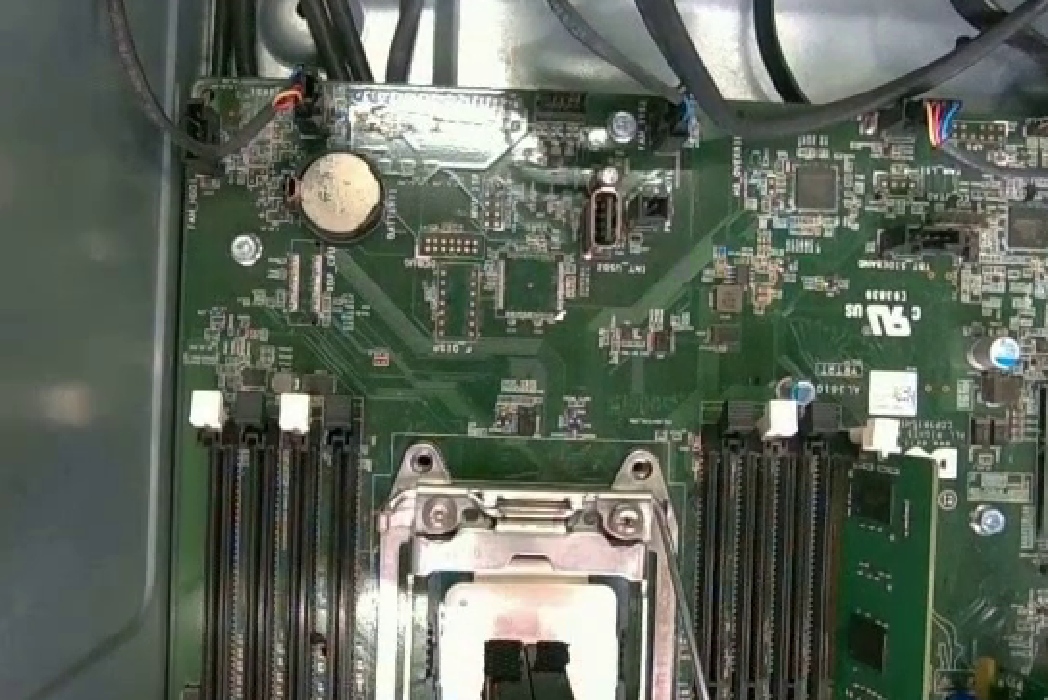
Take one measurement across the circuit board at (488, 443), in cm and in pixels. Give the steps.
True span: about 22.4 cm
Edge pixels: (178, 443), (1041, 443)
Apparent span = 1041 - 178 = 863 px
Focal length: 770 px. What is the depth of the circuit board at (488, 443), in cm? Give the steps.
Depth = focal length * true span / apparent span = 770 * 22.4 / 863 = 20.0 cm
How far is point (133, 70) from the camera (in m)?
0.156
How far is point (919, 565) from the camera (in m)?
0.167
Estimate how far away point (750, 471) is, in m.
0.193
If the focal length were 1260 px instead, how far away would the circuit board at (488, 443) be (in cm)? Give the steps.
Depth = focal length * true span / apparent span = 1260 * 22.4 / 863 = 32.7 cm
